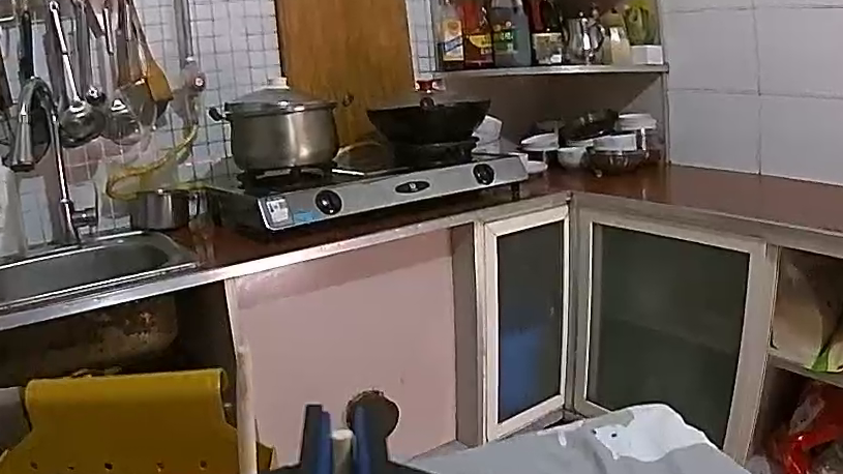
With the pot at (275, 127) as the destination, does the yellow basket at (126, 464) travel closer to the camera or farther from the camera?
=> farther
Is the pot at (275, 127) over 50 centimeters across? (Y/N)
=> N
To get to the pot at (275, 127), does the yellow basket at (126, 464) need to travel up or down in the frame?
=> up
